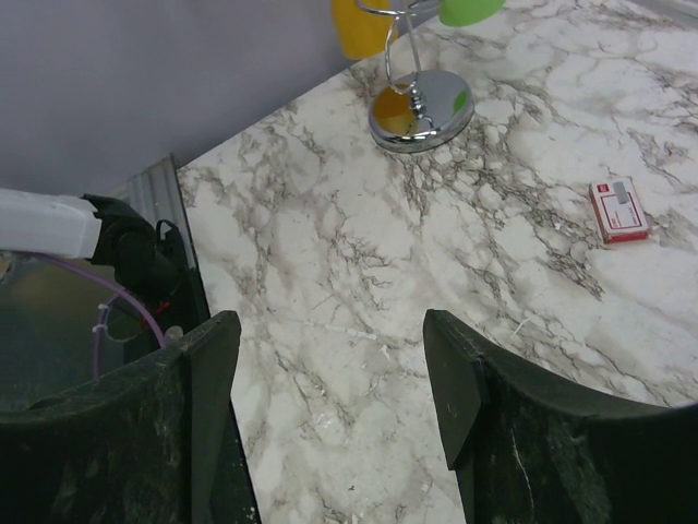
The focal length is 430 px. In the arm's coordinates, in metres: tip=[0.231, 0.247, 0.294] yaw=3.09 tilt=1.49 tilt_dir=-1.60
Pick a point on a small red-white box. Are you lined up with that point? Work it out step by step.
Small red-white box: at (614, 197)
Spot straight below the gripper: (442, 458)
Error right in the picture ≈ 0.206 m
Error up in the picture ≈ 0.222 m
Picture right, in the arm's axes = (cos(yaw), sin(yaw)) = (cos(3.09), sin(3.09)) = (-0.999, 0.052)
Picture up, in the arm's axes = (-sin(yaw), cos(yaw)) = (-0.052, -0.999)
Move = error right × picture right + error up × picture up = 0.206 × (-0.999, 0.052) + 0.222 × (-0.052, -0.999) = (-0.217, -0.211) m
Goal = tip + move = (0.231, 0.247) + (-0.217, -0.211) = (0.014, 0.036) m
Length of the move = √((-0.217)² + (-0.211)²) = 0.303 m
Lined up (within 0.02 m)? 0.303 ≥ 0.02, so no
